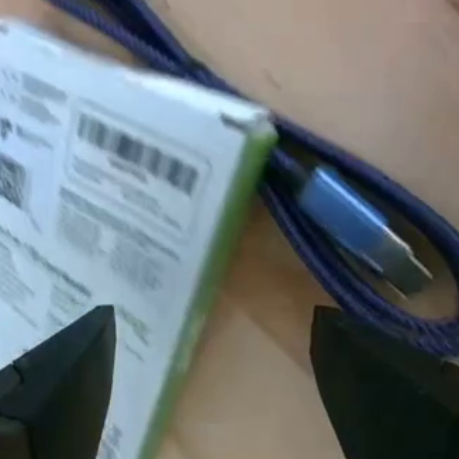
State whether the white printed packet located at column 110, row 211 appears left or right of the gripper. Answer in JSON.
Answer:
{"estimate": "left"}
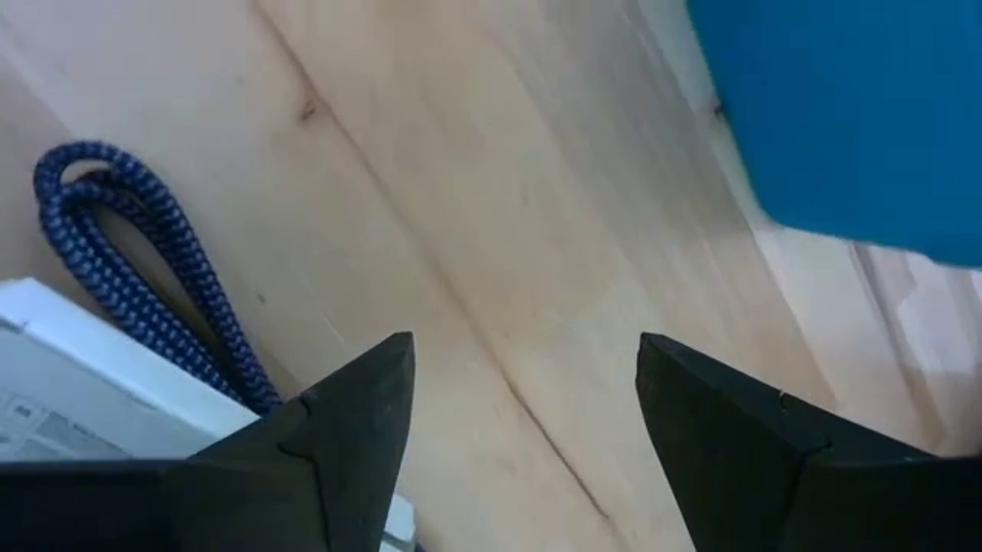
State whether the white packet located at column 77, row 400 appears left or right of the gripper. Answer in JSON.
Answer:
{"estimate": "left"}
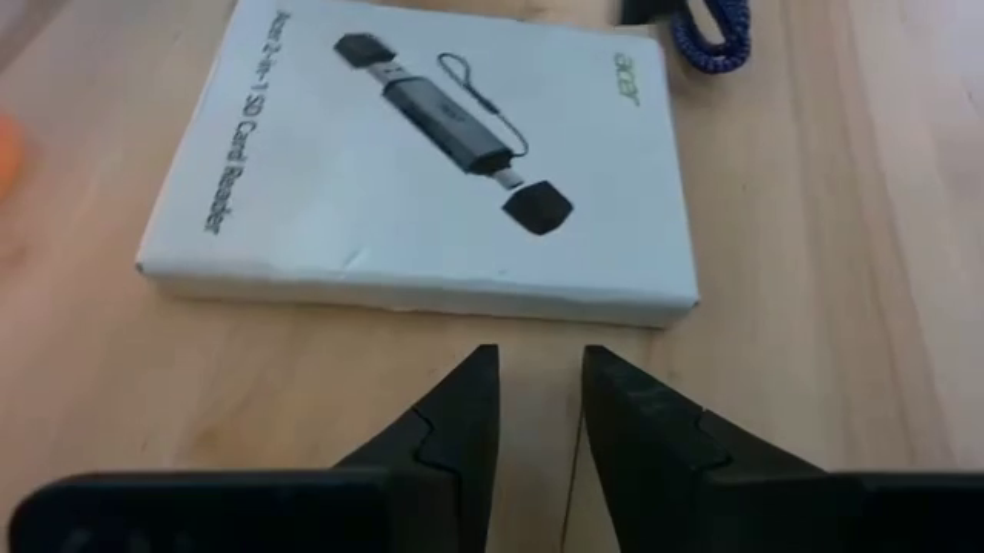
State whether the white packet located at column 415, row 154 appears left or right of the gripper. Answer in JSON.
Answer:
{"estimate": "left"}
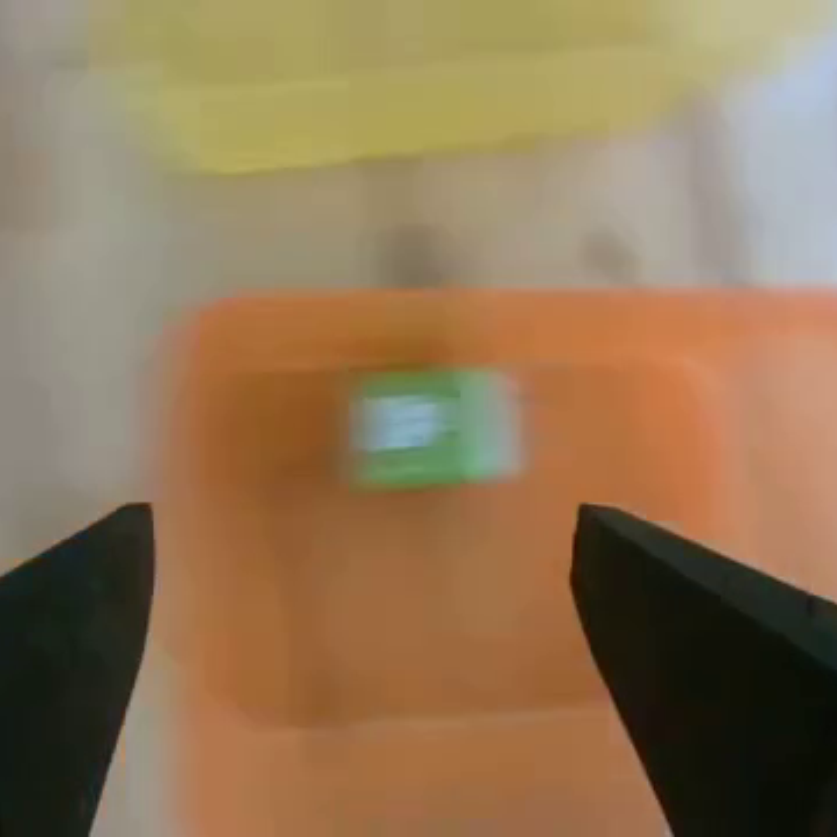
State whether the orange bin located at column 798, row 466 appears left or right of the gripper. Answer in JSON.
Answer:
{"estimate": "right"}
